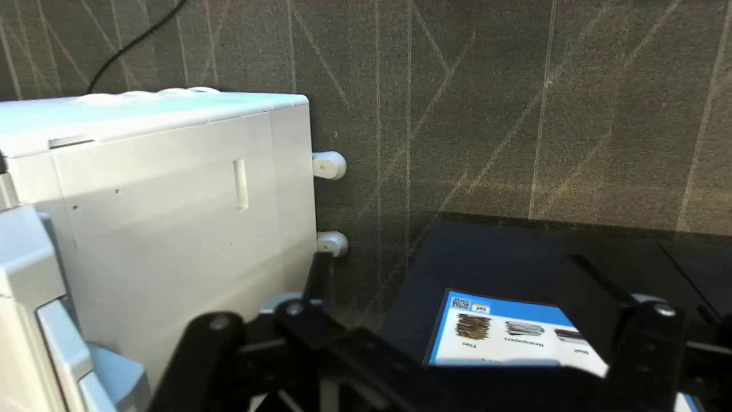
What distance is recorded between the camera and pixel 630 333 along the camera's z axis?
0.320 ft

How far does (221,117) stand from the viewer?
734 mm

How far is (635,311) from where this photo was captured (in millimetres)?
117

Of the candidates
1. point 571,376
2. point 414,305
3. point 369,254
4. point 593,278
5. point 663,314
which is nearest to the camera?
point 571,376

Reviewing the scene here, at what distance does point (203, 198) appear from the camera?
27.95 inches

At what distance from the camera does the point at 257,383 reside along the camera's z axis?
11.3cm

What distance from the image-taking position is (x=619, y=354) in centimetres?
9.0

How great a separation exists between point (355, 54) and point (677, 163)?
0.749 m

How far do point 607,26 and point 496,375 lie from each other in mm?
971

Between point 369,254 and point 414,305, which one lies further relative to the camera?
point 369,254

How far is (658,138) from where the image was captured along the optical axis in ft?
2.887

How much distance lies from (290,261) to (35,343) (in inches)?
25.33

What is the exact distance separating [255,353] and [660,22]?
1014mm

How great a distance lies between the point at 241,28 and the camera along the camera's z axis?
1.086m

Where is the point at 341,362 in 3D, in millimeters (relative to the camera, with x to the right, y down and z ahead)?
(-6, 32, 87)

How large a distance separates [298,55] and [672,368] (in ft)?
3.566

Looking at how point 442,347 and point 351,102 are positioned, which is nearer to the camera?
point 442,347

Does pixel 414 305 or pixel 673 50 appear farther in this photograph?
pixel 673 50

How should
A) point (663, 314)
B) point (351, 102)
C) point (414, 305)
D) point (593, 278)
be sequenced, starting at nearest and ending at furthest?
point (663, 314), point (593, 278), point (414, 305), point (351, 102)

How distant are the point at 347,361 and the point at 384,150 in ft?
3.270

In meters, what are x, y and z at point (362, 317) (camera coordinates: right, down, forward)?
(-0.017, 0.326, 1.254)

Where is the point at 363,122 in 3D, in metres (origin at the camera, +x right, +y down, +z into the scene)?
(-0.013, -0.216, 1.060)

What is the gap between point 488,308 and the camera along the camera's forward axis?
618 mm
